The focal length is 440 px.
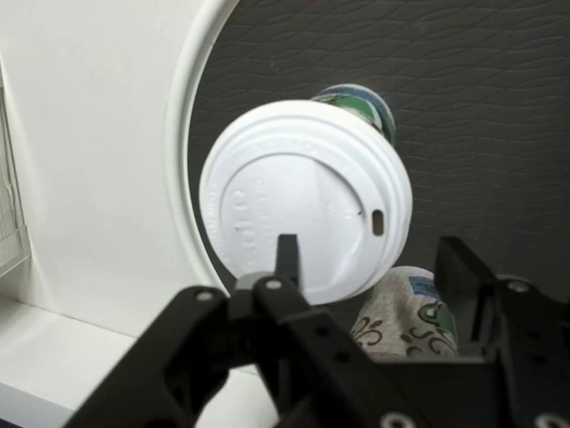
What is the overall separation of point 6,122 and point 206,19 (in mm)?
261

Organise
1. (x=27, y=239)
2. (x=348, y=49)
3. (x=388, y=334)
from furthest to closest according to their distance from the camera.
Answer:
(x=27, y=239) > (x=348, y=49) > (x=388, y=334)

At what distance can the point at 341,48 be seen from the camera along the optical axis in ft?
0.859

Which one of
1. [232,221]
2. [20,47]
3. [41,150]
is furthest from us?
[41,150]

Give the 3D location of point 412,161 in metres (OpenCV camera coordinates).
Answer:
(0.082, -0.034, 0.281)

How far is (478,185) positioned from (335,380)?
0.756 feet

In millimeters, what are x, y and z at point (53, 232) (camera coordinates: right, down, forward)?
(-249, 20, 471)

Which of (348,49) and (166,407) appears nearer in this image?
(166,407)

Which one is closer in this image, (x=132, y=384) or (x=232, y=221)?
(x=132, y=384)

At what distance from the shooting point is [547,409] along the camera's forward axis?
0.071 meters

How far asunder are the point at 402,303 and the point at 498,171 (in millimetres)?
100

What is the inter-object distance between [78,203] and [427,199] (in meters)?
0.333

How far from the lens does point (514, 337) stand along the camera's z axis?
3.70 inches

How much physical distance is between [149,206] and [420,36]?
26.9cm

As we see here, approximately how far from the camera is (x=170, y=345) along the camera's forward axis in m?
0.097

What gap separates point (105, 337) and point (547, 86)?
19.86 inches

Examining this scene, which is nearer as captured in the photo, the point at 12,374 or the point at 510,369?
the point at 510,369

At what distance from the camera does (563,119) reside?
24.0 cm

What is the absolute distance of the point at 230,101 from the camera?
0.305m

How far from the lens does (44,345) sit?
1.716 feet

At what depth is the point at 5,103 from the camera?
406 mm

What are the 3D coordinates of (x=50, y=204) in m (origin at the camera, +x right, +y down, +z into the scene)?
(-0.242, -0.010, 0.451)

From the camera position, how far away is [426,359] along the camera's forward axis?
9.7cm
